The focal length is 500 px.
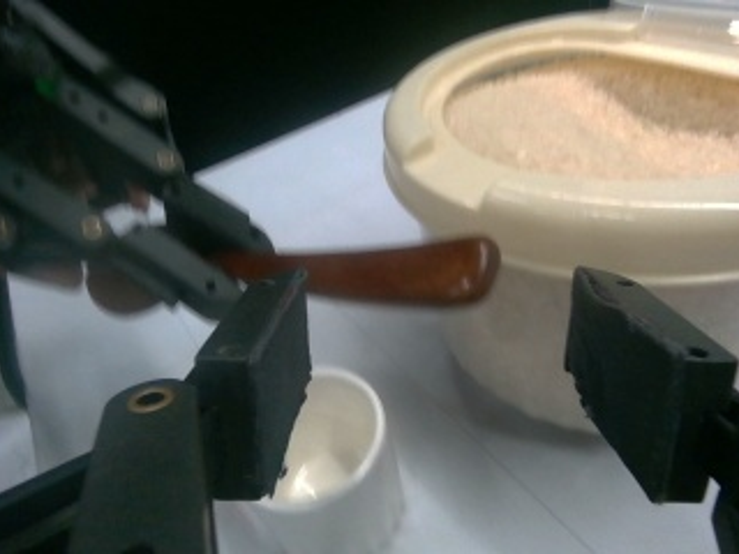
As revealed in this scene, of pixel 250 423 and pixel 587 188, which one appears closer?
pixel 250 423

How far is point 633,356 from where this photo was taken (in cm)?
7.7

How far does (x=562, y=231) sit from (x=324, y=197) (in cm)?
34.0

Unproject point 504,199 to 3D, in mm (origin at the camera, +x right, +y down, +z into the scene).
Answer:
(42, -24, 155)

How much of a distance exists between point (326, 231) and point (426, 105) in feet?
0.71

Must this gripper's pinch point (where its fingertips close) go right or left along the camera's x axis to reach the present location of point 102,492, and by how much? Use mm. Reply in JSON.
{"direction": "left", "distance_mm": 43}

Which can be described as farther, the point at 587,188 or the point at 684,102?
the point at 684,102

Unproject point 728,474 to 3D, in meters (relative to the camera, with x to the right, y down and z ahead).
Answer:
(0.049, 0.027, 0.066)

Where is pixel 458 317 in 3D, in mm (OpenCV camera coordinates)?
(42, 19, 234)

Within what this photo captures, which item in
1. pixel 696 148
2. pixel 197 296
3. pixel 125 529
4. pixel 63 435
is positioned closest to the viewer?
pixel 125 529

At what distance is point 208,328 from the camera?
14.24 inches

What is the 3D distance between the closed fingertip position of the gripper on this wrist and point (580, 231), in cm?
6.0

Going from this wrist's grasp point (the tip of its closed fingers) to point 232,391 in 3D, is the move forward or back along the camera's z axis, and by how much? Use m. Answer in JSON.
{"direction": "back", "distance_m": 0.041}

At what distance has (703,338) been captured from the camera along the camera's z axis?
71mm

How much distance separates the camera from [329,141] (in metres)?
0.55

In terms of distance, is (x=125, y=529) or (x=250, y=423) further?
(x=250, y=423)

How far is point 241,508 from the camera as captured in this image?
0.26 m

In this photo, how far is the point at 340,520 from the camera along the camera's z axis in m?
0.19

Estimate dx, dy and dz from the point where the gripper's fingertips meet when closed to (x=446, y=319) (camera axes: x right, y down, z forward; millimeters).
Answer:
(25, 15, 141)

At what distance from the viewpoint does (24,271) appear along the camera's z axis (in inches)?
5.66

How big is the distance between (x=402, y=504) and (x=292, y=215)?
283 mm

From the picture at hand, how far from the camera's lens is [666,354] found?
0.07m

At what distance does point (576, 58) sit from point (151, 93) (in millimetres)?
211

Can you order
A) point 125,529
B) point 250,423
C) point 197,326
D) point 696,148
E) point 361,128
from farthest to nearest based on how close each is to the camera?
point 361,128
point 197,326
point 696,148
point 250,423
point 125,529

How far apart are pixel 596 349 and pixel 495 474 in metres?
0.18

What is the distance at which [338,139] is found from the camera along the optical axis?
1.797 ft

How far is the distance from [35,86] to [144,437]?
0.14m
